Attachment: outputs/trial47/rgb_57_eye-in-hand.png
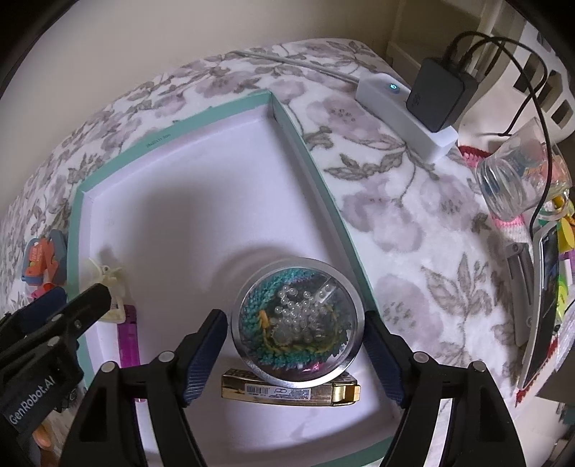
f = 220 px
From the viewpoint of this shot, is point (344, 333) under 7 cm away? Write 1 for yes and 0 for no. 0
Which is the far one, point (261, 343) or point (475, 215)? point (475, 215)
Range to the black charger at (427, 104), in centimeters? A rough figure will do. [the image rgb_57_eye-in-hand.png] approx. 13 cm
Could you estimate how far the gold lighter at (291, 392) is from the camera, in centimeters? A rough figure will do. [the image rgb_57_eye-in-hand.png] approx. 11 cm
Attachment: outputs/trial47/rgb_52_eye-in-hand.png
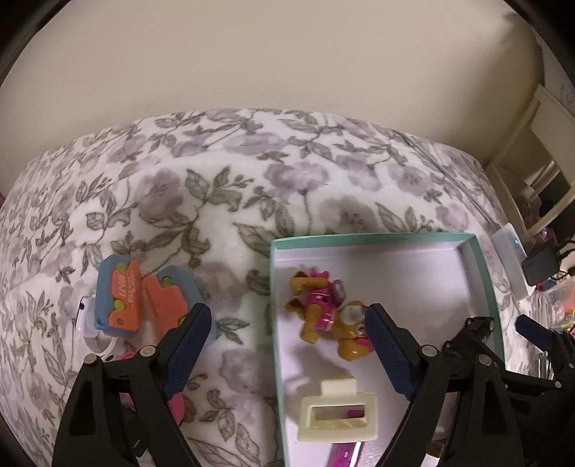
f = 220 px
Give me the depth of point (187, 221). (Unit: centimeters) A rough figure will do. approx. 20 cm
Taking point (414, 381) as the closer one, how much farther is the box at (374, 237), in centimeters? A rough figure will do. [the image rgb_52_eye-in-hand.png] approx. 12 cm
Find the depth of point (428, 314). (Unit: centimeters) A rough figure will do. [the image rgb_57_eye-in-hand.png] approx. 14 cm
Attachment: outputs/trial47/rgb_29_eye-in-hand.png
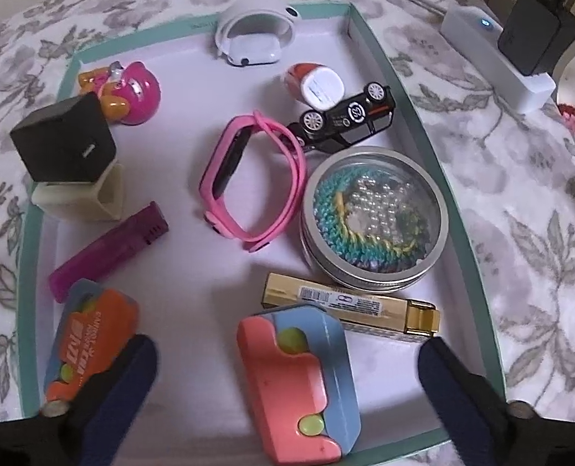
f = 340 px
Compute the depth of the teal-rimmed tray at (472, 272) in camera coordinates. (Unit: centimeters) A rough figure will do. approx. 14 cm
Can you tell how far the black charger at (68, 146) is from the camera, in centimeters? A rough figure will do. approx. 14 cm
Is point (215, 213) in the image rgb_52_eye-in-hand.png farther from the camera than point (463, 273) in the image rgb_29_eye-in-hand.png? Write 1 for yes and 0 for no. 1
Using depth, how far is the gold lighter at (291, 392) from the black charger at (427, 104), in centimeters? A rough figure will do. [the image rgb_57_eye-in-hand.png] approx. 24 cm
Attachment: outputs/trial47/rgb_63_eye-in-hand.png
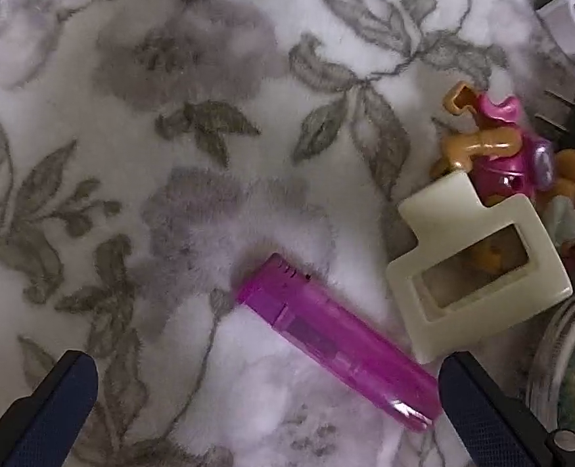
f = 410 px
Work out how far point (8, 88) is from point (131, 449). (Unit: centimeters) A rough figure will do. approx. 14 cm
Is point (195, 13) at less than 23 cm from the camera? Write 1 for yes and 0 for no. 1
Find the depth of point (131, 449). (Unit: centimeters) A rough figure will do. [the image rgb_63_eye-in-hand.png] approx. 12 cm
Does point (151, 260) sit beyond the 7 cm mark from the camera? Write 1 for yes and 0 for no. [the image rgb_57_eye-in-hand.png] 1
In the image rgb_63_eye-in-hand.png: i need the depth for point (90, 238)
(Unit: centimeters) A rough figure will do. approx. 13 cm
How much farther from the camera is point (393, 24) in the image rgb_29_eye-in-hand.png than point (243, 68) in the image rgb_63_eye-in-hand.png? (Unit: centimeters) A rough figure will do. 13 cm
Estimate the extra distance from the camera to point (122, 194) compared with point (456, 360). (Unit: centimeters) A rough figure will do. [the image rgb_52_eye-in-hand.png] approx. 15 cm
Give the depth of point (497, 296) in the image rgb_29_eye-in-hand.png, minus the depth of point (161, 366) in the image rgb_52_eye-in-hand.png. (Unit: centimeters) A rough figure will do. 10 cm
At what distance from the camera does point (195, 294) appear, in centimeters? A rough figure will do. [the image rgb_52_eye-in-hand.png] approx. 16 cm
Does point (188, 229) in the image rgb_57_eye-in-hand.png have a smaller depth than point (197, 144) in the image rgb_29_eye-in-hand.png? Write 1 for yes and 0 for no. 1
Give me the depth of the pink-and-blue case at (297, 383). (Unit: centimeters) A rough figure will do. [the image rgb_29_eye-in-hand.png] approx. 12 cm
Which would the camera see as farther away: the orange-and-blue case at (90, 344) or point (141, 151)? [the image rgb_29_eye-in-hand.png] point (141, 151)
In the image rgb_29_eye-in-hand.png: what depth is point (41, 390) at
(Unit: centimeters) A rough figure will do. approx. 13 cm
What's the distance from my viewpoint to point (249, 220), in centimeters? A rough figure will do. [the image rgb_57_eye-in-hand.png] approx. 16 cm
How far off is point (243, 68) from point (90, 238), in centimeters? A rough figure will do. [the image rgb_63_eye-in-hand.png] approx. 8 cm
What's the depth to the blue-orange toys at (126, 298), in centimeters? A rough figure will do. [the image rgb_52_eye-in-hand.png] approx. 14 cm
